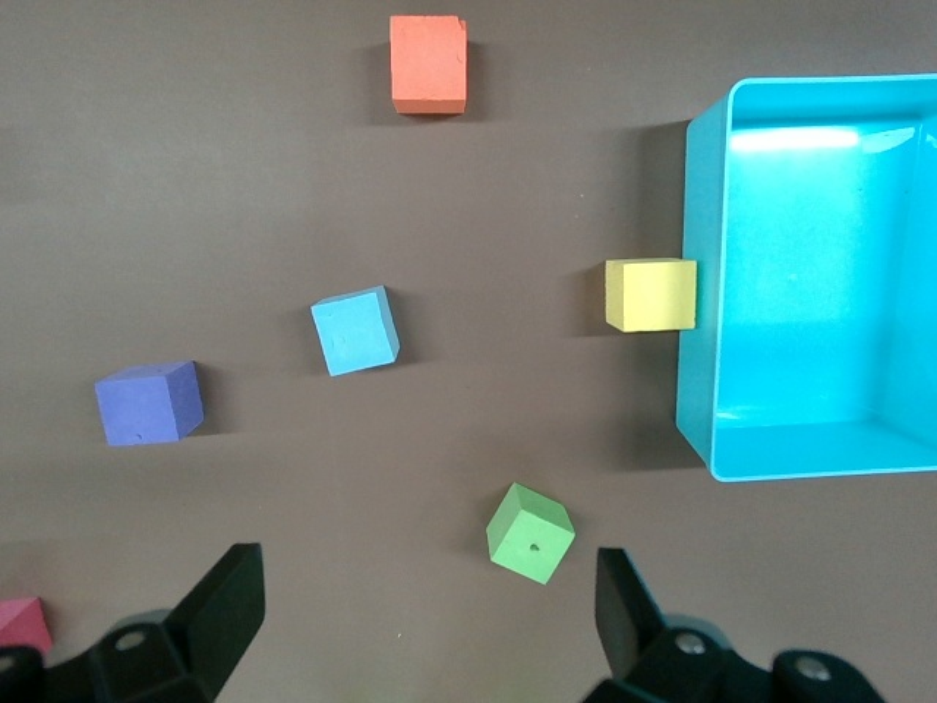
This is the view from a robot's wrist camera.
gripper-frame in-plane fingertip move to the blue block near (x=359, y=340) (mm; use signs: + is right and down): [-82, -34]
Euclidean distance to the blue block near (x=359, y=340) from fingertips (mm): 339
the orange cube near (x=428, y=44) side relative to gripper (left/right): left
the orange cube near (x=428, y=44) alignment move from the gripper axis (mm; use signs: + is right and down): [-20, -266]
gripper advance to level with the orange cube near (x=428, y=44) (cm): 30.6
